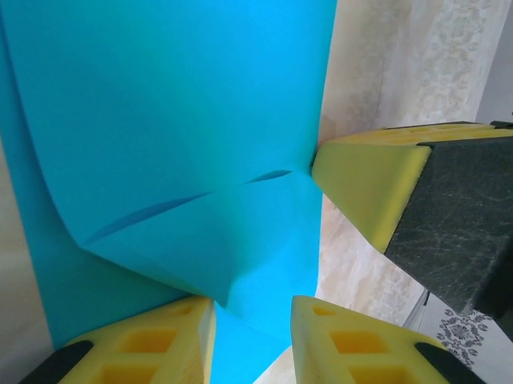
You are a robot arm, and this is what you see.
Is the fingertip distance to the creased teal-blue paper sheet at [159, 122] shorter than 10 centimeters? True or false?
True.
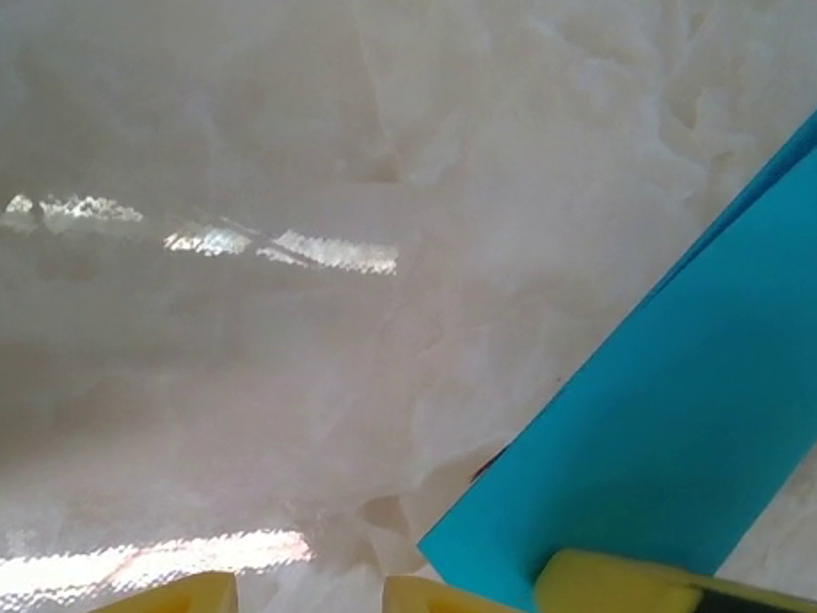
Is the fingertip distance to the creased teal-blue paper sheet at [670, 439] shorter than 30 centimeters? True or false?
True.
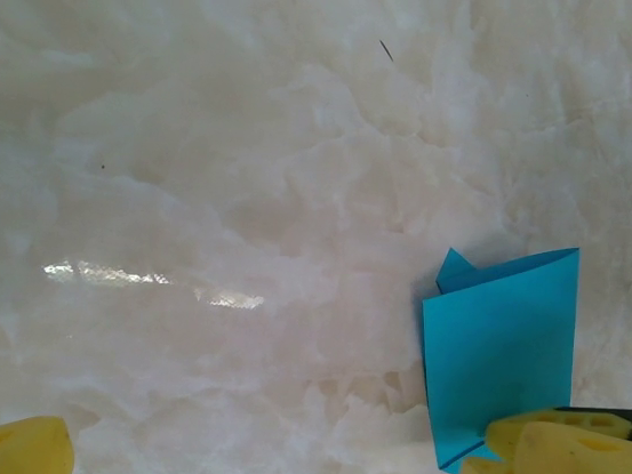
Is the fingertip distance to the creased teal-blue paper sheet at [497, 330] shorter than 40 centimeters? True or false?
True.
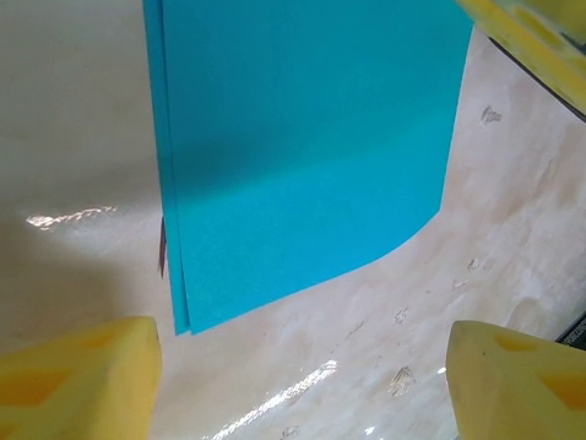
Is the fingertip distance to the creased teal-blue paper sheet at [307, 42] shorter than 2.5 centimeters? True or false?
False.
